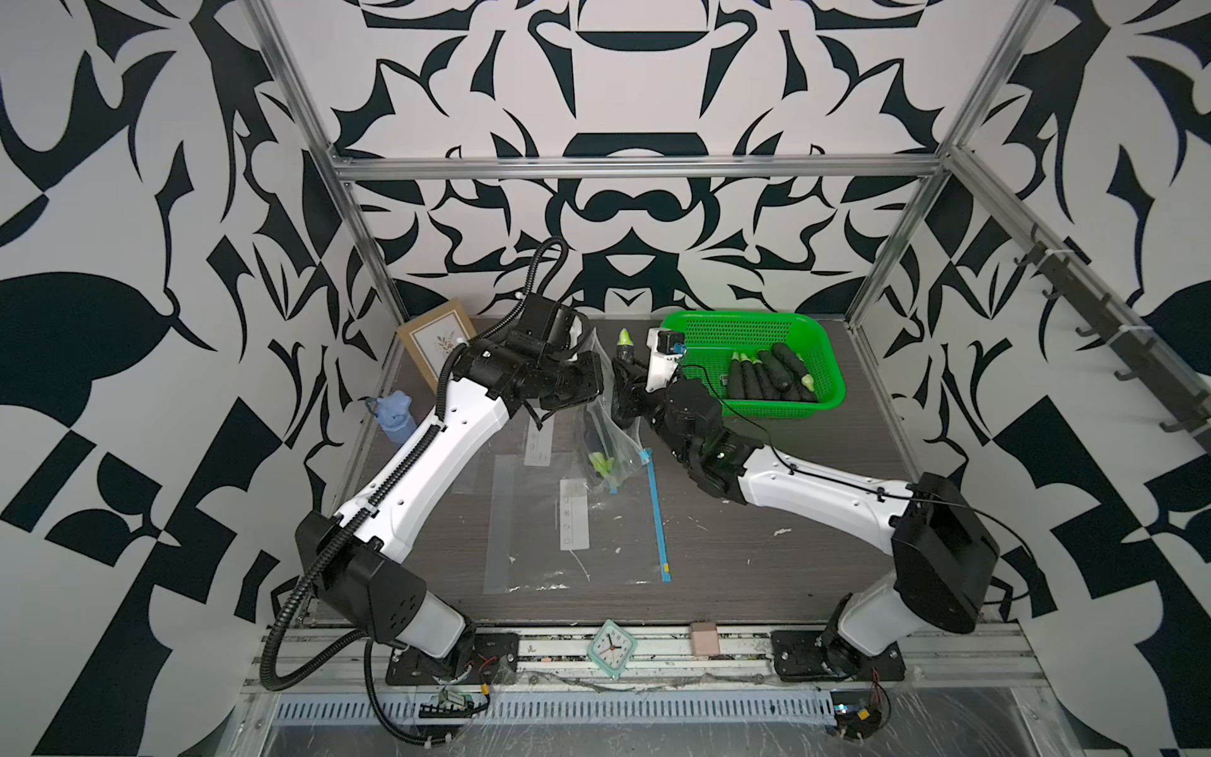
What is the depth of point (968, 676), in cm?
74.5
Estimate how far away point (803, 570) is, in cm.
85.3
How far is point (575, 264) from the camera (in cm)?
113.5
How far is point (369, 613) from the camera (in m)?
0.408
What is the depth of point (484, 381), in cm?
50.1
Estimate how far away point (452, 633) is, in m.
0.631
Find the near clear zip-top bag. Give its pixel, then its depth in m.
(596, 534), 0.886 m
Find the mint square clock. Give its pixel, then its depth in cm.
(612, 647), 74.8 cm
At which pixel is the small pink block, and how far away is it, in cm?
(704, 634), 76.6 cm
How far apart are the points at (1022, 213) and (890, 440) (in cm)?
48.4
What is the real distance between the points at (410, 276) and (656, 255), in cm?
59.8
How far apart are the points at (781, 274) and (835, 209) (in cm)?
18.9
